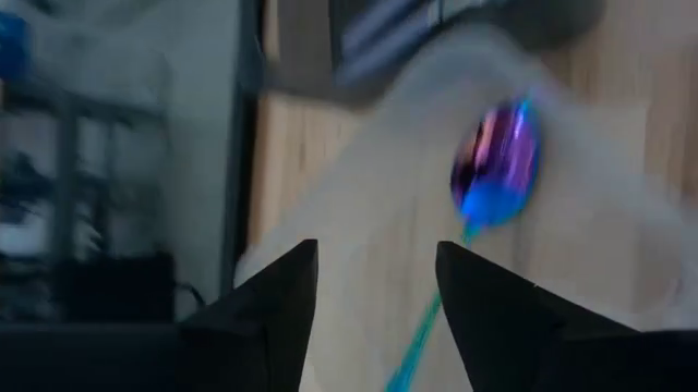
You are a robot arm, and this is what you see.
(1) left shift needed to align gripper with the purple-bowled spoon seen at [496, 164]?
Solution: no
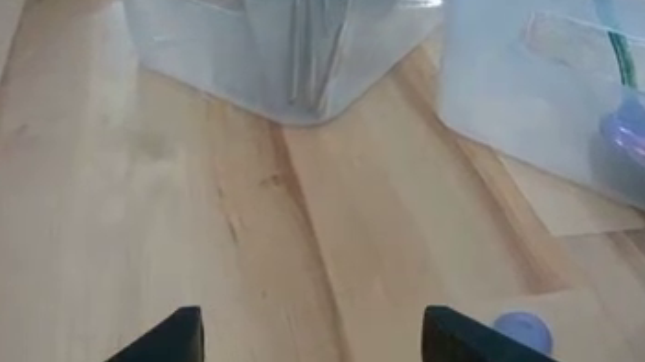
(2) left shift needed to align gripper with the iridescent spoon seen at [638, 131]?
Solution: no
